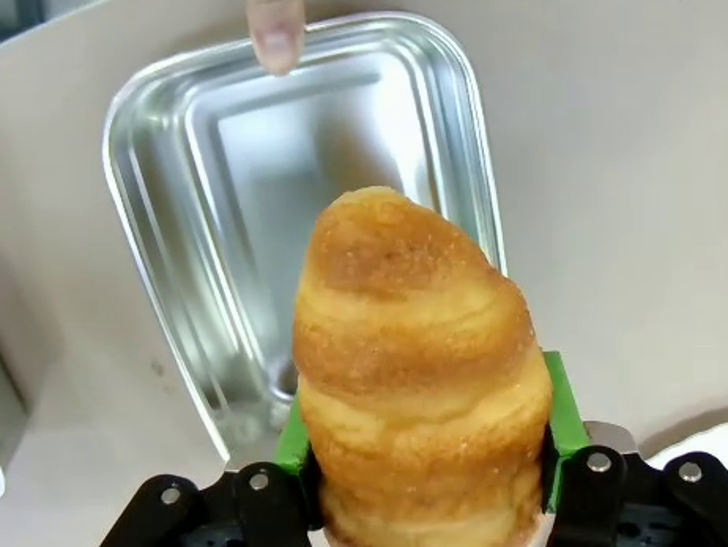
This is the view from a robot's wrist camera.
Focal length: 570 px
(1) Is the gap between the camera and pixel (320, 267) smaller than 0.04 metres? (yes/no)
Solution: No.
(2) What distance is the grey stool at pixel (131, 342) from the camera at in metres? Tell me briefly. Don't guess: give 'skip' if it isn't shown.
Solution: skip
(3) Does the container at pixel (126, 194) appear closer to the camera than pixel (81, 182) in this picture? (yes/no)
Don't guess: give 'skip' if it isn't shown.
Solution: Yes.
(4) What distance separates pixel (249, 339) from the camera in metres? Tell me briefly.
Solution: Approximately 0.268 metres.
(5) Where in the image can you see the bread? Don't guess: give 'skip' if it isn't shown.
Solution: (415, 405)
